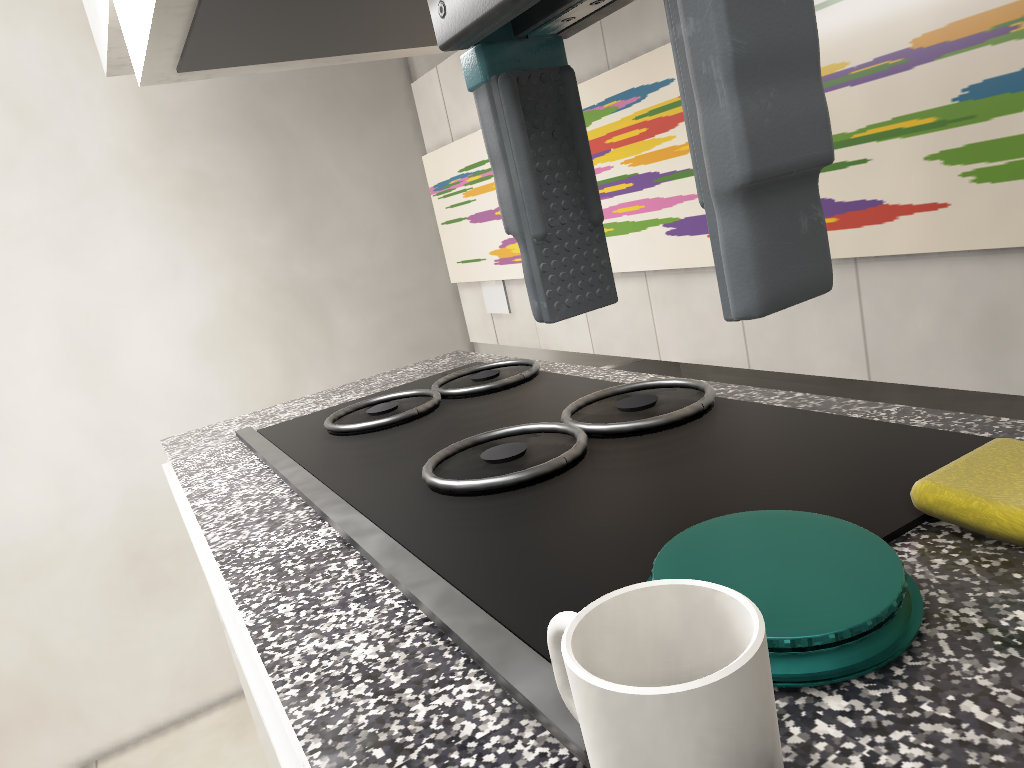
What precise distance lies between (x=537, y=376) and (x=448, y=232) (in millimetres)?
573

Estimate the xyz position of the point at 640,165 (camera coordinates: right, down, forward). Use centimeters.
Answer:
(17.7, -30.0, 105.6)

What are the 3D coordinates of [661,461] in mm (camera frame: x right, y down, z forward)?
(142, 74, 729)

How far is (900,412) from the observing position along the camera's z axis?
2.413ft

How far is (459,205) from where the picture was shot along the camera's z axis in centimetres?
157.6

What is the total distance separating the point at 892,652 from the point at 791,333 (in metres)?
0.588

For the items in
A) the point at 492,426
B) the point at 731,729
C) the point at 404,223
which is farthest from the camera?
the point at 404,223

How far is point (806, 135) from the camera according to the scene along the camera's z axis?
0.166 m

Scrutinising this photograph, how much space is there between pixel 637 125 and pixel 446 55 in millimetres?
1238

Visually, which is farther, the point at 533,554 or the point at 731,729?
the point at 533,554

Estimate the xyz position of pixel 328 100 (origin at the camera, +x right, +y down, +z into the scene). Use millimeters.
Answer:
(-527, -815, 2208)

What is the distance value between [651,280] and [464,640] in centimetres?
75.5

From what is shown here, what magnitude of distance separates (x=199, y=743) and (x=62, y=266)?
4.244ft

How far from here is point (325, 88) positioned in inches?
86.65

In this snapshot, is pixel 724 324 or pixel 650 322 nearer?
pixel 724 324

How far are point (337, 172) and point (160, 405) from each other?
2.696 feet

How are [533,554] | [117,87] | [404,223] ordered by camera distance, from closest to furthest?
[533,554] < [117,87] < [404,223]

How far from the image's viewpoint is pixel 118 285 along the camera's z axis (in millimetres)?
1998

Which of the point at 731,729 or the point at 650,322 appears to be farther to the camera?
the point at 650,322

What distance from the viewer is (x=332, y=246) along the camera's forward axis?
2251 mm

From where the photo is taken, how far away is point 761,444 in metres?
0.716

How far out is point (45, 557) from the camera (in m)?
1.975

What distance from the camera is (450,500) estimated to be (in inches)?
29.52
